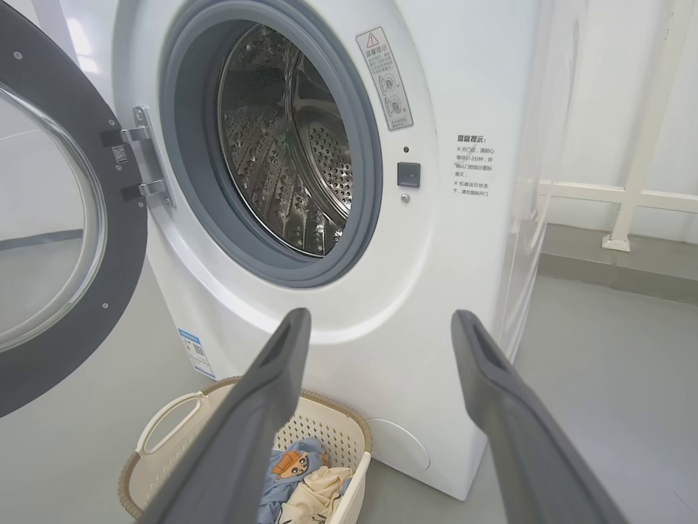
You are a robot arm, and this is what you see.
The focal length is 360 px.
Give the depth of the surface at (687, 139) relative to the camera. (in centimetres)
89 centimetres or so.
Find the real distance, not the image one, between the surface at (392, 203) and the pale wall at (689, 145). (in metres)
Somewhere around 1.04 metres.
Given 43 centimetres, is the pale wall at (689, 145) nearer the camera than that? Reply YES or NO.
NO
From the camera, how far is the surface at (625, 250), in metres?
1.00 metres.
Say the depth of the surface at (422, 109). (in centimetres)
It's roughly 30 centimetres from the lens.
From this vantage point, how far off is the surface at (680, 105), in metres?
That's 0.87 metres.
